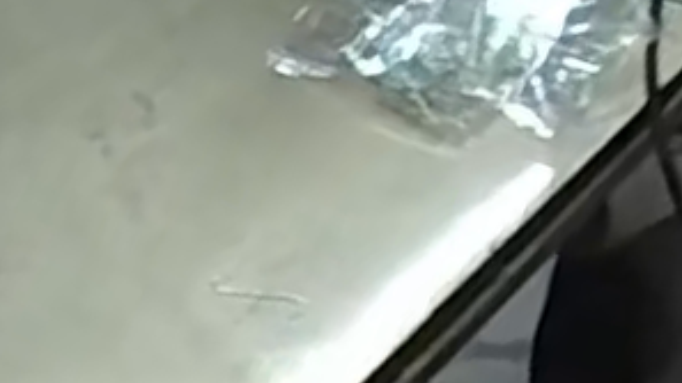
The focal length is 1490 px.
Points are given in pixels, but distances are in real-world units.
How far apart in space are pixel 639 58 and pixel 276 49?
160 millimetres

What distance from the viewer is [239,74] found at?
62.7 centimetres

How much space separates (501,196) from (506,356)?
200 mm

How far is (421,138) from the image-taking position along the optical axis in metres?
0.616

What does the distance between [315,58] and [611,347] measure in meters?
0.387

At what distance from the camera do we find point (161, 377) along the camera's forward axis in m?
0.515

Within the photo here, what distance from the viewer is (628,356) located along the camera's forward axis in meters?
0.935

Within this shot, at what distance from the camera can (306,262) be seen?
560 millimetres

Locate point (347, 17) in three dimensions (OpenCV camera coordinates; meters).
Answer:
(0.003, -0.076, 0.650)

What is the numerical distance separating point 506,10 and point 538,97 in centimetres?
4.9

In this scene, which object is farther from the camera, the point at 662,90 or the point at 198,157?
the point at 662,90

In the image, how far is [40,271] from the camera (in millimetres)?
535

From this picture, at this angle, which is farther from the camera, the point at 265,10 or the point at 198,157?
the point at 265,10

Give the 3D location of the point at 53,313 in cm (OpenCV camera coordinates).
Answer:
(-10.1, 4.3, 52.2)

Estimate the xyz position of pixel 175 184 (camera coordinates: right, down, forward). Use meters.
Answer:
(-0.064, -0.003, 0.575)

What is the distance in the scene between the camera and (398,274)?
22.32 inches

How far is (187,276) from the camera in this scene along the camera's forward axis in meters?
0.546

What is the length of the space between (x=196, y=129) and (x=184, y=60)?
0.142ft

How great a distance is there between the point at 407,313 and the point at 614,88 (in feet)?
0.517

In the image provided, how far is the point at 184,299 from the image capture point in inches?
21.19
